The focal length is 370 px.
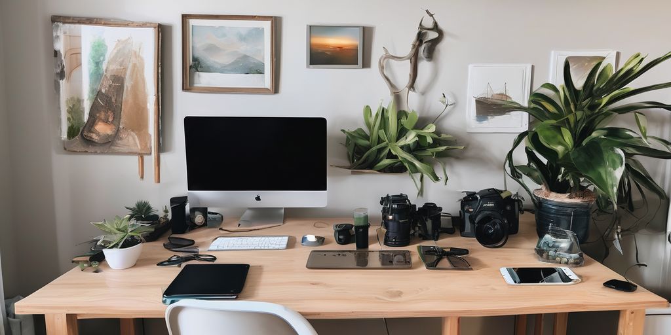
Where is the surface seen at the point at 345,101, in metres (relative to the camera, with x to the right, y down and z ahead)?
(0.05, -0.32, 1.83)

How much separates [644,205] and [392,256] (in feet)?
4.77

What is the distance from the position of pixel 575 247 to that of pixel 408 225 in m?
0.59

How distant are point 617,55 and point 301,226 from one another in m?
1.77

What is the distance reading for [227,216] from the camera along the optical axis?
1852mm

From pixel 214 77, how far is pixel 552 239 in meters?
1.60

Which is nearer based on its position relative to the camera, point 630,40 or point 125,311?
point 125,311

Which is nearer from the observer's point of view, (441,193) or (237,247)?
(237,247)

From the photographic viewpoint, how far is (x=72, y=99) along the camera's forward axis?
1728 mm

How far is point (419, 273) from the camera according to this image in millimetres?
1260

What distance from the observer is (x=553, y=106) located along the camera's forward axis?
1645 mm

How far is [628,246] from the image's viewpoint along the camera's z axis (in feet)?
6.29

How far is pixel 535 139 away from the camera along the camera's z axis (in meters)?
1.55

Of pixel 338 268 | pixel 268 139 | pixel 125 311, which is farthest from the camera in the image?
pixel 268 139

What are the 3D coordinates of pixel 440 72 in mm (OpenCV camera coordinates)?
(514, -469, 1831)

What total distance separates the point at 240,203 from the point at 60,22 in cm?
116

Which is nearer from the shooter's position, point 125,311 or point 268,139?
point 125,311

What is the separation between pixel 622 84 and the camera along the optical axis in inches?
57.9

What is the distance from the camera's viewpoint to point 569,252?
4.42 feet

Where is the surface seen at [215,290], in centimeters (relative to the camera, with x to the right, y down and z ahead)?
(-35, 36, 109)

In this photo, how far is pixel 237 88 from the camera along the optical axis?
70.1 inches

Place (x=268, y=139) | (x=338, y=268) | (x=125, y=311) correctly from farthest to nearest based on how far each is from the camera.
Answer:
(x=268, y=139) → (x=338, y=268) → (x=125, y=311)

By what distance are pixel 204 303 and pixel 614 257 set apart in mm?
2030
